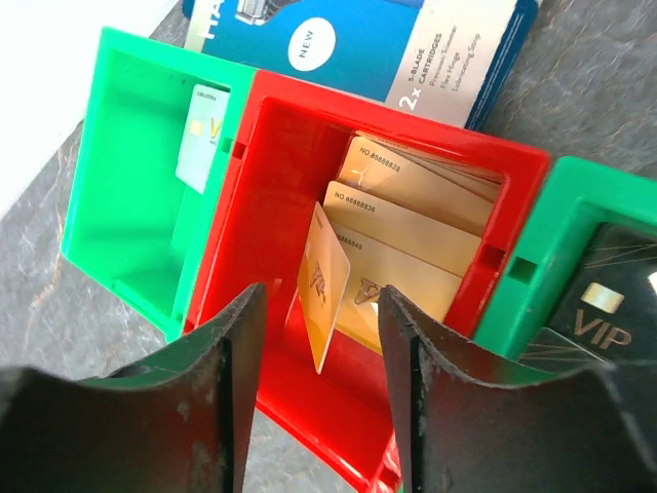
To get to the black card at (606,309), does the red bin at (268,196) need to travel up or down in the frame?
down
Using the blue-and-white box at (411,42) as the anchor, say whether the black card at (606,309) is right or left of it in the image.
right
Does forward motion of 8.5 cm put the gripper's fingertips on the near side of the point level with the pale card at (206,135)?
yep
